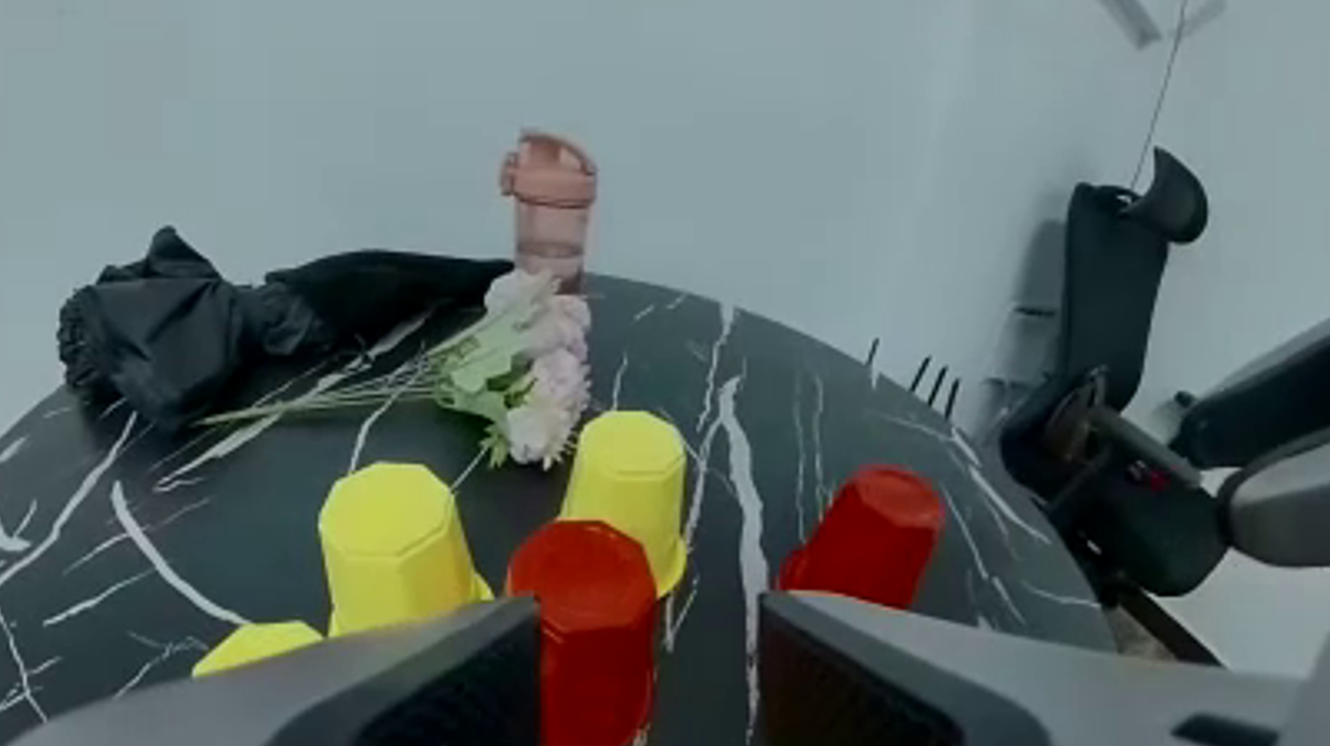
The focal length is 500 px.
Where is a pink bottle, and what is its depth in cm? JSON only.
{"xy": [548, 174], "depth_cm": 46.1}
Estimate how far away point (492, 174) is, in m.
0.591
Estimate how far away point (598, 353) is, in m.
0.463
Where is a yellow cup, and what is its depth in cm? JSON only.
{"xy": [628, 462], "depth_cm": 21.2}
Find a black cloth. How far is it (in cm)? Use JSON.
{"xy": [326, 310], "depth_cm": 37.8}
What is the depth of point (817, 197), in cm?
80.5
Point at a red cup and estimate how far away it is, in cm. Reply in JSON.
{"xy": [592, 578], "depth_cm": 15.1}
